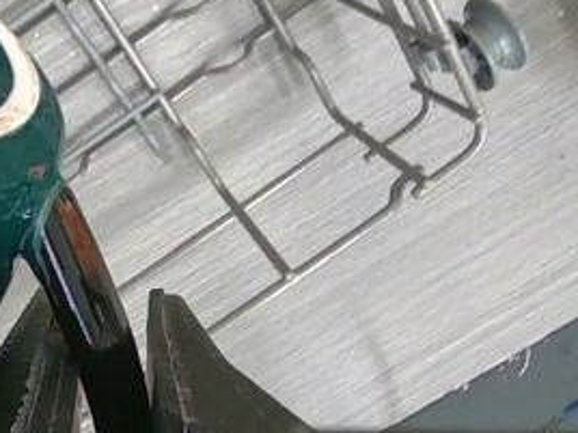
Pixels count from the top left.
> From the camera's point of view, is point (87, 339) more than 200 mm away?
No.
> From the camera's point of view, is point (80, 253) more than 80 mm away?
Yes.
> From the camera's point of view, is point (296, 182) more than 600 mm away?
No.
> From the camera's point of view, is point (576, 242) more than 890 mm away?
No.
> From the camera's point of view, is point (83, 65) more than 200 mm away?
Yes.
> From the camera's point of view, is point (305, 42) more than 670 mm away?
No.
